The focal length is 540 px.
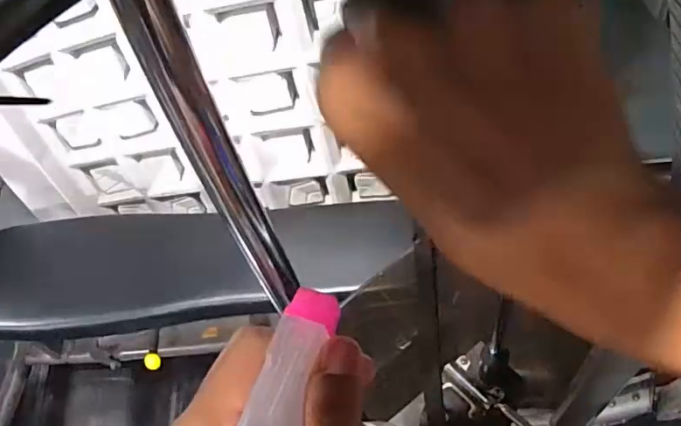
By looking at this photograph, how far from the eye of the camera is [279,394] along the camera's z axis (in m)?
0.17

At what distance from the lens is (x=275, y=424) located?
6.33 inches

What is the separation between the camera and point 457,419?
28.13 inches

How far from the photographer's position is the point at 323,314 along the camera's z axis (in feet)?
0.60

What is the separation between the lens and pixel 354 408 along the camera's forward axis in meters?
0.17

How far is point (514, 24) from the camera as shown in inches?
4.67

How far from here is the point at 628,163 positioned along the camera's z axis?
0.12 metres

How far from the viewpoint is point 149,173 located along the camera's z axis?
1576 millimetres

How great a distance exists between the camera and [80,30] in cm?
116.4
